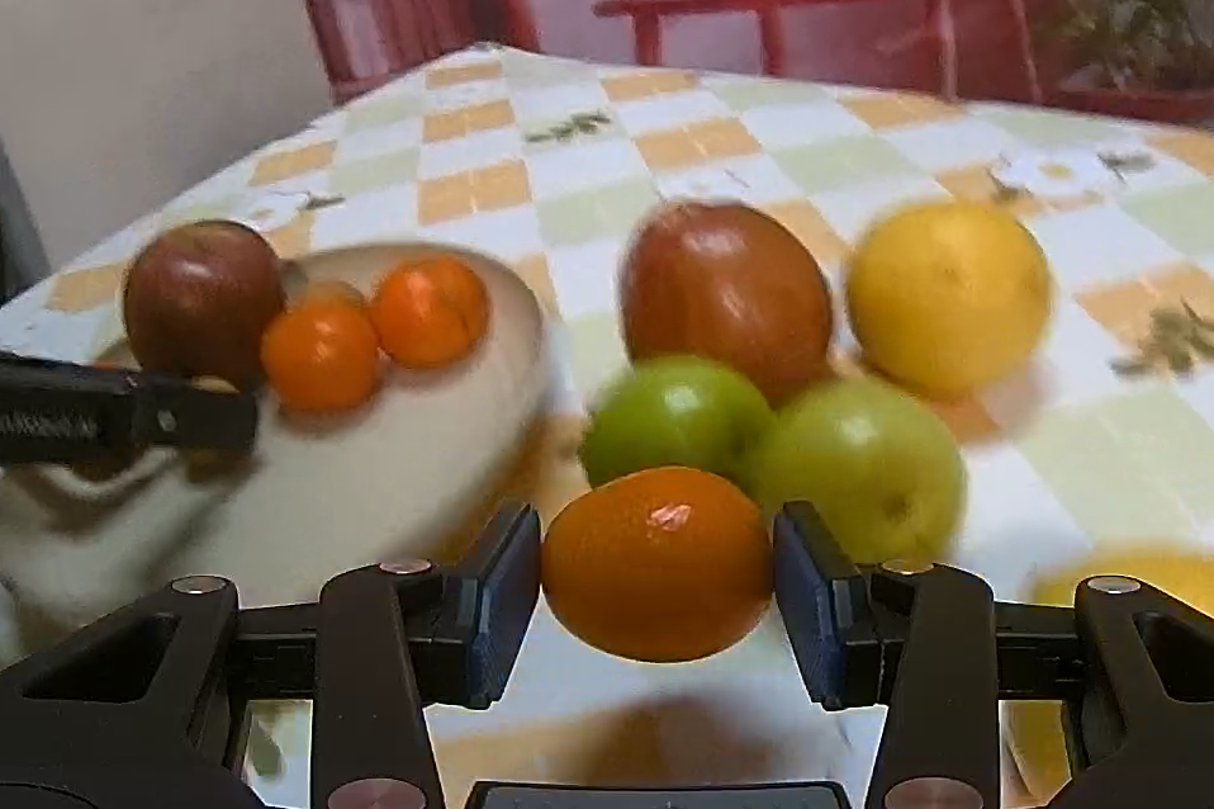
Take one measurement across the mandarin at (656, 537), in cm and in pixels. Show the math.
Physical span ≈ 3.2 cm
Edges: (656, 468), (656, 663)
Span in pixels = 663 − 468 = 195 px
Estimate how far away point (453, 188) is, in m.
0.463
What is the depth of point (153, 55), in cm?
112.2
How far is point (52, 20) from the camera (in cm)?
106.8
